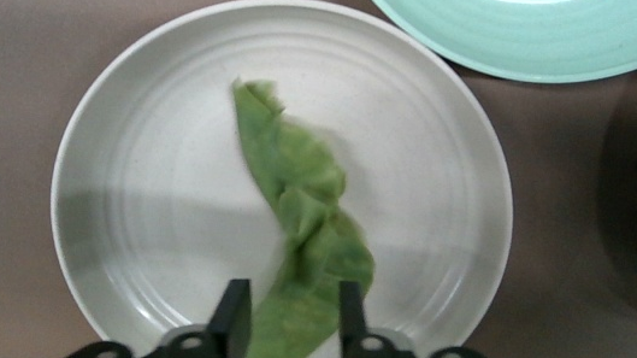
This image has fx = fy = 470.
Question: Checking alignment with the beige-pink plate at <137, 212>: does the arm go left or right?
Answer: Left, I think.

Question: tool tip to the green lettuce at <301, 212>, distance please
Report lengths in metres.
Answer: That's about 0.05 m.

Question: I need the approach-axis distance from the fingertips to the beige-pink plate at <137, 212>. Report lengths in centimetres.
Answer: It's 5 cm.

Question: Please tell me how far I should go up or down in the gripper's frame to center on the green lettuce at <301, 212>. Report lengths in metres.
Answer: Move the gripper 0.03 m up.

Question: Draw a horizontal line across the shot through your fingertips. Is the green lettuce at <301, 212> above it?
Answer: Yes.

